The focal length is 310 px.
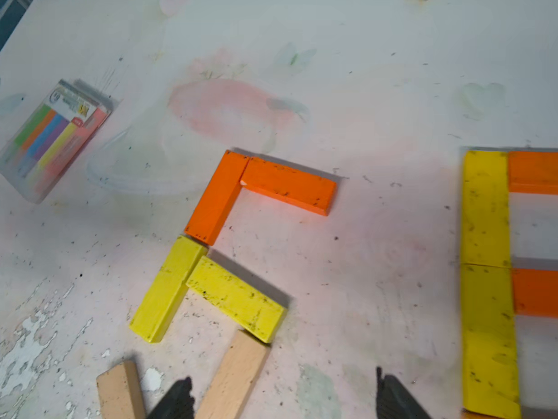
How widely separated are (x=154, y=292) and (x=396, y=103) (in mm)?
288

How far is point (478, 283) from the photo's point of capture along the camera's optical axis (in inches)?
8.66

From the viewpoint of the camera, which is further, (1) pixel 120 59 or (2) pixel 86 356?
(1) pixel 120 59

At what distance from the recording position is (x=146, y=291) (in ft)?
0.977

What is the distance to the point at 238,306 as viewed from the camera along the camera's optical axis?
0.256 m

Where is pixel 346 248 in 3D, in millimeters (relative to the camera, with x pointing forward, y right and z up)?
(266, 58, -32)

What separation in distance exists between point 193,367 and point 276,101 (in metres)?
0.263

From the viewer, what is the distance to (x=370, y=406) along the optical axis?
0.723 ft

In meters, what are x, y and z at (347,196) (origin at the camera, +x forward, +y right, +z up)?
(0.283, 0.063, 0.011)

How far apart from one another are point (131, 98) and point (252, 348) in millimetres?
338

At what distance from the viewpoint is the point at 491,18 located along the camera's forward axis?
31.6 centimetres

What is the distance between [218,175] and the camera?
0.308 meters

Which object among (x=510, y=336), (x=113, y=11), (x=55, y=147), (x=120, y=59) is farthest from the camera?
(x=113, y=11)

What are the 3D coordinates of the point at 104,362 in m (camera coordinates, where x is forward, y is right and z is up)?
(0.282, -0.163, -0.133)

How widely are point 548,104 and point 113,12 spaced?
57.9 cm

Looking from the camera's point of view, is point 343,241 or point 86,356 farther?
point 86,356

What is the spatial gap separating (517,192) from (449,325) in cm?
11.6

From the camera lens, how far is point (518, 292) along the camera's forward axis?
212 millimetres

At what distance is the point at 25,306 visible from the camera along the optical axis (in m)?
0.328

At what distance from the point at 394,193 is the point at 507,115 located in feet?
0.391

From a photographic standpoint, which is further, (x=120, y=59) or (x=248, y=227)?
(x=120, y=59)

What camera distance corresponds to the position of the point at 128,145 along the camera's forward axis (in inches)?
14.83

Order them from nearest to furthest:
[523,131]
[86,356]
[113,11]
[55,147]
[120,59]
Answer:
[523,131] → [86,356] → [55,147] → [120,59] → [113,11]
